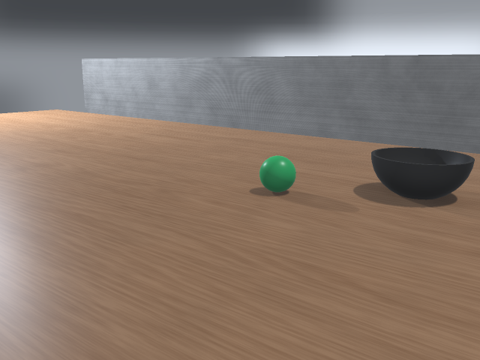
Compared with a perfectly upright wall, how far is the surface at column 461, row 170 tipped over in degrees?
9 degrees
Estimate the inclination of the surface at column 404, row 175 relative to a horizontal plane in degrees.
73 degrees
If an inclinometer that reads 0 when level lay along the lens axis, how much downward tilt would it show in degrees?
14 degrees
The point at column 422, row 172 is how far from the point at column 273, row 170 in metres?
0.147 metres
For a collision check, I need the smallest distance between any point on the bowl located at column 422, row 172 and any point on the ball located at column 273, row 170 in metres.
0.082 metres
